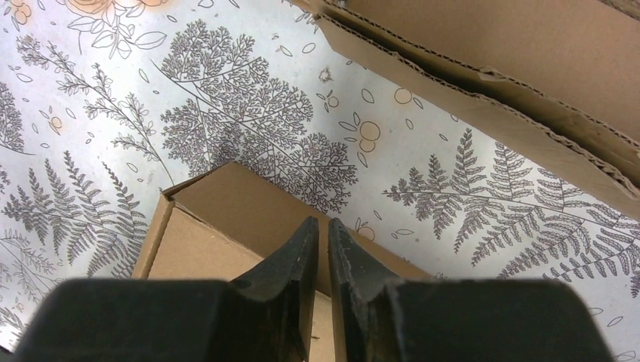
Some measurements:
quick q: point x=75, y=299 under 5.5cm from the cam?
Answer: yes
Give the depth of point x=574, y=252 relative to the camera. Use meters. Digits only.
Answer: 0.169
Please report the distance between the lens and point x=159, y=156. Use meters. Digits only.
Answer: 0.203
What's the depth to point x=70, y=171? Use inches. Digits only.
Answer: 8.7
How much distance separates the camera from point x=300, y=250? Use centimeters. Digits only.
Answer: 10.1
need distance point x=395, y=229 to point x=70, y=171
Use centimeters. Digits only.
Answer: 22.0
